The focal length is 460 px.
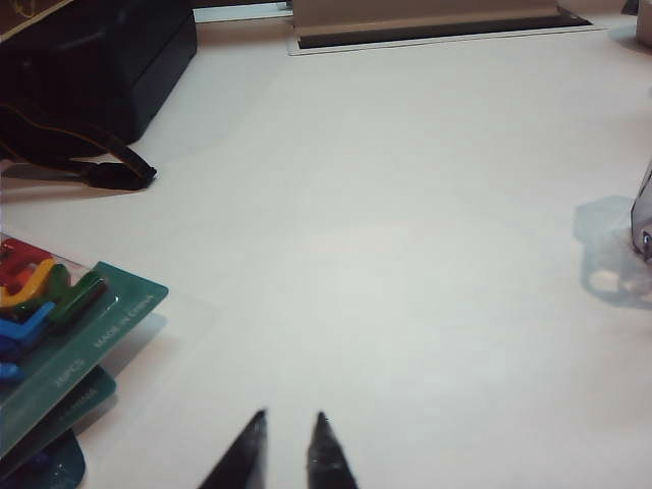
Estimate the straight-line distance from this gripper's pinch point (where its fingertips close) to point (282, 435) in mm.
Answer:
116

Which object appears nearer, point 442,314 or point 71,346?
point 71,346

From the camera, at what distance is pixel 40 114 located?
32.0 cm

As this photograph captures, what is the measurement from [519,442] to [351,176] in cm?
21.4

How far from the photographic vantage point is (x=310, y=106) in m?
0.439

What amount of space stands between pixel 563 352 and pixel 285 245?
0.544 ft

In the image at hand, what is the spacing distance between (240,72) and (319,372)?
1.280 ft

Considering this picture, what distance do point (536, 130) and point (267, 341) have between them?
29.3cm

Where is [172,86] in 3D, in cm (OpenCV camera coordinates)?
(-16.5, -16.3, 47.4)

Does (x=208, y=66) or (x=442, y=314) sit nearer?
(x=442, y=314)

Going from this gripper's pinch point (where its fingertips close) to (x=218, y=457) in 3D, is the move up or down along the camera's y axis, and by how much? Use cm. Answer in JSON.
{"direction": "down", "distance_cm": 5.1}

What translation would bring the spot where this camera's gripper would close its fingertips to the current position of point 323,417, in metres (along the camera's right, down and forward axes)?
(0.004, 0.038, 0.109)

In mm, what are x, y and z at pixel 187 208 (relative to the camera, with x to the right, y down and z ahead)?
(-103, -26, 325)

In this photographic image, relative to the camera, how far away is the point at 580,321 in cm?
24.0

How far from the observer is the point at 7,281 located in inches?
8.61

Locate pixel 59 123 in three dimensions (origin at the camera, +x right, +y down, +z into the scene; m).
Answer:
(-0.190, -0.085, 0.322)

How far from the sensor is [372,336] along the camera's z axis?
23.8 centimetres

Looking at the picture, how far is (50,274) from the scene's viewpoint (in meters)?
0.222

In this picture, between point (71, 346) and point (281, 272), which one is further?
point (281, 272)

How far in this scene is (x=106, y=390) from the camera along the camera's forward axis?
0.207m

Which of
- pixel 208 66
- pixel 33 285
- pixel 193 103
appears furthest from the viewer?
pixel 208 66

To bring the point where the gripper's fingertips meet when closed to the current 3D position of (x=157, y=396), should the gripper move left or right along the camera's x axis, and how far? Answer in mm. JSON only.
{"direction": "left", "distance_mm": 73}

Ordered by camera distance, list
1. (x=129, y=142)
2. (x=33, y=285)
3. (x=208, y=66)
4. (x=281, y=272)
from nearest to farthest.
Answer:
(x=33, y=285), (x=281, y=272), (x=129, y=142), (x=208, y=66)

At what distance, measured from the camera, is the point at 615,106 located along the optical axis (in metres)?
0.417

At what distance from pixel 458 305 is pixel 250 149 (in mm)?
221

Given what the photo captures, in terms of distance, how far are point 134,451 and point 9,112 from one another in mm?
274

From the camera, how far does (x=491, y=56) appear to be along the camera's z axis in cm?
51.6
